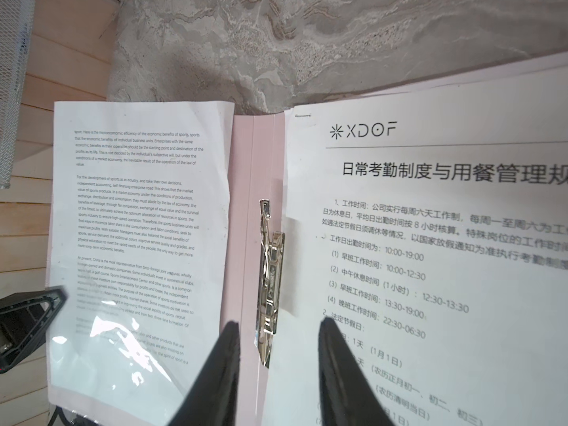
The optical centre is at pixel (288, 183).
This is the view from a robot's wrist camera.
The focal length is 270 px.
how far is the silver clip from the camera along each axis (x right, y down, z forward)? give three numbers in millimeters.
(-1, 54, 213)
